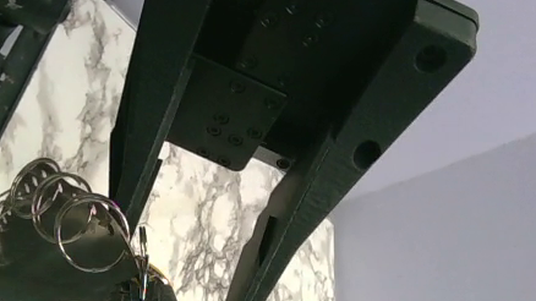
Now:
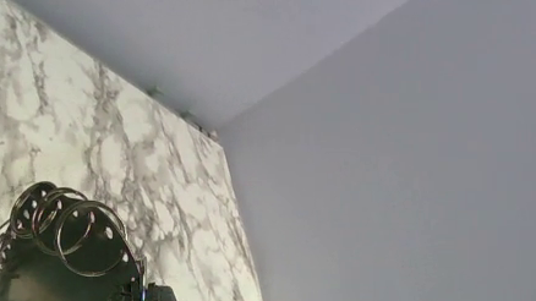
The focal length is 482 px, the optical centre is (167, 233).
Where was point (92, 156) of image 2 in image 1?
[204, 210]
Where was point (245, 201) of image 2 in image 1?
[343, 283]
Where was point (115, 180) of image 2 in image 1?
[220, 236]
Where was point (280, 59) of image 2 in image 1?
[412, 153]
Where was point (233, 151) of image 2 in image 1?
[342, 232]
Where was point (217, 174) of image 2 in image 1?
[321, 250]
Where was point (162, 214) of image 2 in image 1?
hidden
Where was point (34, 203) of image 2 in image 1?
moved
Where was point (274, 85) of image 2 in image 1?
[400, 176]
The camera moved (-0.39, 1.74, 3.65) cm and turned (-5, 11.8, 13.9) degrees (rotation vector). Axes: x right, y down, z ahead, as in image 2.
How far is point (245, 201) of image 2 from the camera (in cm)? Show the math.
In image 1: (343, 283)
Lens distortion: small
With the camera's turn undone = (343, 283) rotated by (5, -11.8, -13.9) degrees = (239, 210)
Parallax in y = 210 - 201 = 9 px, too small to triangulate
Depth by eye ≈ 99.4 cm
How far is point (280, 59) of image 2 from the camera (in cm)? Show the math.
In image 1: (412, 153)
Lens distortion: small
With the camera's turn undone = (412, 153) rotated by (5, -11.8, -13.9) degrees = (273, 74)
Parallax in y = 74 - 59 = 15 px
Pixels from centre = 74 - 233 = -159 px
Depth = (focal length × move down - pixels from centre × move ahead) / parallax = (482 × 1.74 - (-159) × 3.65) / 15 = (838.68 - (-580.35)) / 15 = 1419.03 / 15 = 94.6 cm
